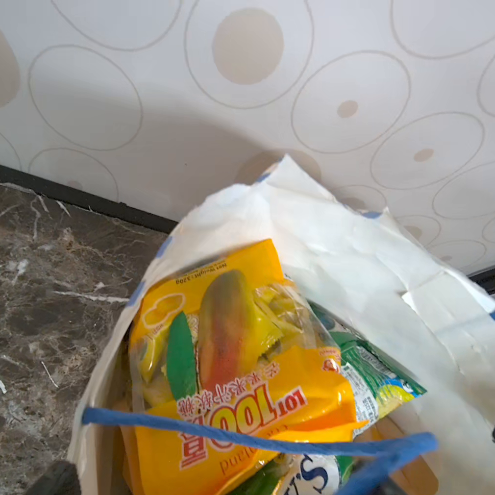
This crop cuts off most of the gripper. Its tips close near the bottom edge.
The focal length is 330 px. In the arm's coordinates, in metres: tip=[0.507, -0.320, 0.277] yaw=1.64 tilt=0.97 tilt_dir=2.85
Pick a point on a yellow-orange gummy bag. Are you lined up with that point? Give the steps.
Yellow-orange gummy bag: at (216, 327)
Spot straight below the gripper: (78, 460)
Offset right in the image ≈ 0.038 m
Offset up in the image ≈ 0.068 m
Image right, in the arm's axes = (cos(yaw), sin(yaw)) = (cos(1.64), sin(1.64)) = (-0.069, 0.998)
Image up, in the arm's axes = (-sin(yaw), cos(yaw)) = (-0.998, -0.069)
Move = offset right · image right + offset up · image up = 0.038 · (-0.069, 0.998) + 0.068 · (-0.998, -0.069) = (-0.070, 0.033) m
New position = tip + move = (0.507, -0.320) + (-0.070, 0.033) = (0.437, -0.287) m
Distance to move = √((-0.070)² + 0.033²) = 0.077 m
Lined up (within 0.02 m)? 0.077 ≥ 0.02, so no
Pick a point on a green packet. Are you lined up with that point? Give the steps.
Green packet: at (288, 491)
Spot straight below the gripper: (78, 460)
Offset right in the image ≈ 0.098 m
Offset up in the image ≈ -0.014 m
Image right, in the arm's axes = (cos(yaw), sin(yaw)) = (cos(1.64), sin(1.64)) = (-0.069, 0.998)
Image up, in the arm's axes = (-sin(yaw), cos(yaw)) = (-0.998, -0.069)
Move = offset right · image right + offset up · image up = 0.098 · (-0.069, 0.998) + (-0.014) · (-0.998, -0.069) = (0.007, 0.099) m
New position = tip + move = (0.507, -0.320) + (0.007, 0.099) = (0.514, -0.221) m
Distance to move = √(0.007² + 0.099²) = 0.099 m
Lined up (within 0.02 m)? 0.099 ≥ 0.02, so no
